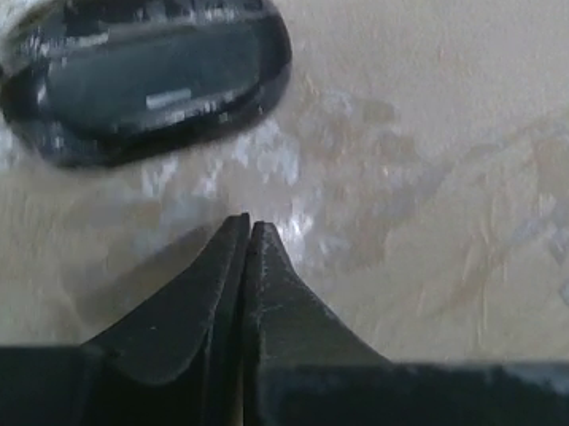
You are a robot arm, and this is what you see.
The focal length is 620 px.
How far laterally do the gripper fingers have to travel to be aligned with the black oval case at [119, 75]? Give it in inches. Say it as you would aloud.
One inch to the left
